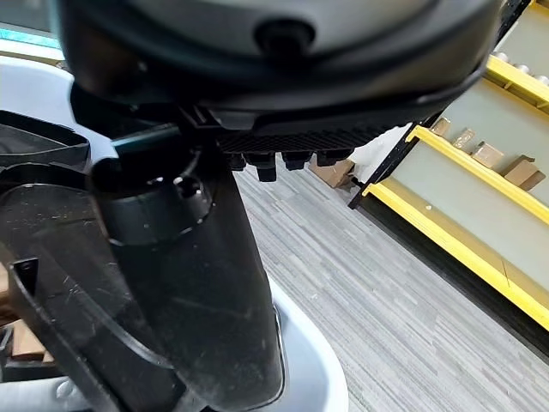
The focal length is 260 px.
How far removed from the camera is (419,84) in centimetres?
4.9

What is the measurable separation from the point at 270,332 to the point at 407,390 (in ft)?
3.188

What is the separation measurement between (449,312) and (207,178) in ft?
4.939

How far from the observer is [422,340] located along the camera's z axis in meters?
0.992

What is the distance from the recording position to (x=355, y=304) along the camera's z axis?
3.236 ft

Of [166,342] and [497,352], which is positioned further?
[497,352]

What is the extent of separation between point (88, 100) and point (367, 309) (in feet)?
3.582

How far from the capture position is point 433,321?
1115 millimetres

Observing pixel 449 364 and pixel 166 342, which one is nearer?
pixel 166 342

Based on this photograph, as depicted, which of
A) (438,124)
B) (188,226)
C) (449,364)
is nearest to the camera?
(188,226)

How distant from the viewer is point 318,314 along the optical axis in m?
0.870

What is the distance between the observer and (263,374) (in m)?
0.086

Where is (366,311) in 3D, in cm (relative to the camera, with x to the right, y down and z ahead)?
(34.9, 37.2, 98.4)

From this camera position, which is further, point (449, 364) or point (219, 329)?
point (449, 364)

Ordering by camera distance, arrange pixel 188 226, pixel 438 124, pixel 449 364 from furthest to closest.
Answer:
pixel 438 124
pixel 449 364
pixel 188 226

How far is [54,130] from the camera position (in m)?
0.327

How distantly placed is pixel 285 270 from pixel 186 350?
90.1cm

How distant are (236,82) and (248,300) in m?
0.056

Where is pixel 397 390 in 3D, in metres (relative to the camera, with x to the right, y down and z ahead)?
(0.372, 0.537, 0.783)

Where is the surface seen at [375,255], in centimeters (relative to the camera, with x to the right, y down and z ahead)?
(51.1, 21.3, 131.5)

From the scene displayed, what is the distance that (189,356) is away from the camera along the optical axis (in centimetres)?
7.6

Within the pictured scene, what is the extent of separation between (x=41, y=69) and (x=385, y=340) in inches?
43.69

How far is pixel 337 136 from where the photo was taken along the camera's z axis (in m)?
0.065
